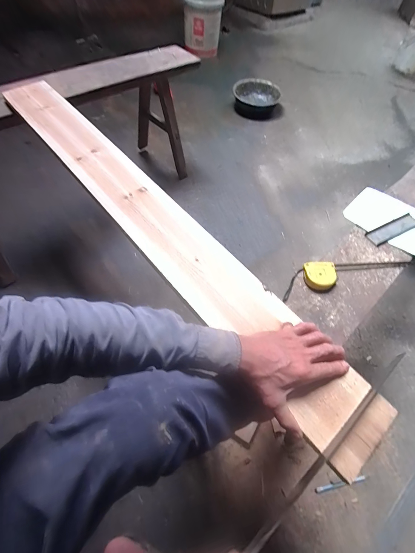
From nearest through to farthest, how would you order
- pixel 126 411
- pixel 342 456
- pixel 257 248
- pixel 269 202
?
pixel 126 411 → pixel 342 456 → pixel 257 248 → pixel 269 202

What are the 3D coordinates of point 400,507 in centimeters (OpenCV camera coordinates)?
(50.8, 60.8, 71.3)

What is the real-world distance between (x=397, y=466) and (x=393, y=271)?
0.601 metres

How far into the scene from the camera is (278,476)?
73.4 cm

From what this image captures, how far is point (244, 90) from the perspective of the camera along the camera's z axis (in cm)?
195.2

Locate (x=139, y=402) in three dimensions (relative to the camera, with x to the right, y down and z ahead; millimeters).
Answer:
(-68, 126, 273)

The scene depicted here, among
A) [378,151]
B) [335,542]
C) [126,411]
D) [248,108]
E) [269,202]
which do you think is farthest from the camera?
[248,108]

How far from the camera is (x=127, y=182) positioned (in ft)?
2.000

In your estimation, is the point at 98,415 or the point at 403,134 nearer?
the point at 98,415

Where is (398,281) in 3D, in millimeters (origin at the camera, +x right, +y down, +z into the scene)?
(778, 19, 1110)

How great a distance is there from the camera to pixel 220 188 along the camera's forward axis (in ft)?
4.556

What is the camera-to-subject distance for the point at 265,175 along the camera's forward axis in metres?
1.529

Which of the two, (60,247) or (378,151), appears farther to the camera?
(378,151)

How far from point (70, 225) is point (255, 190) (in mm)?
910

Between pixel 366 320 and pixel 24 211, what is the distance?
59.48 inches

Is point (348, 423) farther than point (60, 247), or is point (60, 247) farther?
point (60, 247)

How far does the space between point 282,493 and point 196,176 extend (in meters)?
1.346

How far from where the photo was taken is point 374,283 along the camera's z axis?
54.4 centimetres

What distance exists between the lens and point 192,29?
81.46 inches

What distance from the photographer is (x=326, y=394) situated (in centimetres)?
40.4

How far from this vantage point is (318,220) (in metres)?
1.326

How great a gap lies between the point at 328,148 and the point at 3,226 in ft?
5.749

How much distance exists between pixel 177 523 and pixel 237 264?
693 mm
